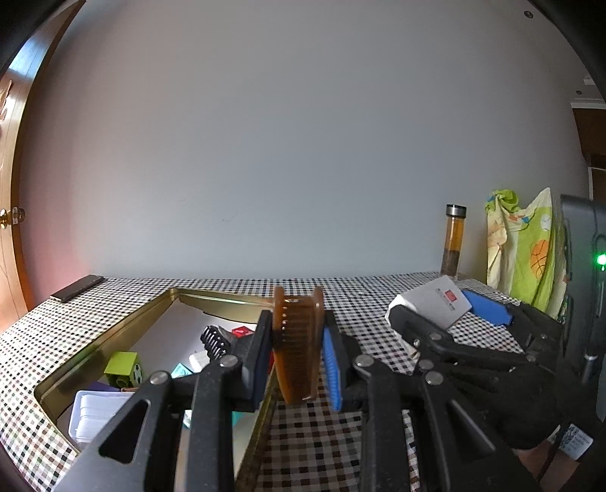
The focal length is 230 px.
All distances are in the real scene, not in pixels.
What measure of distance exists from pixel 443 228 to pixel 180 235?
724 mm

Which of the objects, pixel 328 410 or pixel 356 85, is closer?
pixel 328 410

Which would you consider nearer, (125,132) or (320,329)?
(320,329)

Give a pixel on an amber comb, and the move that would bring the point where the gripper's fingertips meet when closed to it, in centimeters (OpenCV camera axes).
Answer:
[297, 341], offset (0.1, 0.7, -2.0)

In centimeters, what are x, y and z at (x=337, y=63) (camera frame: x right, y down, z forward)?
(10.8, -50.9, 43.6)

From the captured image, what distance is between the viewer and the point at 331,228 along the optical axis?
0.543 metres

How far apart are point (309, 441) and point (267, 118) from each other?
571 mm

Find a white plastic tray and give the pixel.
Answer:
[94,413]

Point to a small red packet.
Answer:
(243, 331)

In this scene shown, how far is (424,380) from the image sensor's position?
2.48 inches

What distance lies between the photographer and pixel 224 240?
51.4 cm

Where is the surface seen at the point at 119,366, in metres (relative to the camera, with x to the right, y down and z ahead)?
(-0.170, 0.104, 0.156)

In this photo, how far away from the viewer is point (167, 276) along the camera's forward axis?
509mm

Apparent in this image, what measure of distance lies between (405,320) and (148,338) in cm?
29.4

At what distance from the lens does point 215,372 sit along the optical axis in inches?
2.67

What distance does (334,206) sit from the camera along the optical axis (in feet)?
1.741

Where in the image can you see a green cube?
(123, 366)

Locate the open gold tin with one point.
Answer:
[114,336]

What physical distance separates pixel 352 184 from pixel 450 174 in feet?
1.136

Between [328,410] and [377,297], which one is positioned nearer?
[328,410]

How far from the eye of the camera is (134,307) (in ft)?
1.114

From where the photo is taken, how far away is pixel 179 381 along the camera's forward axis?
2.68 inches
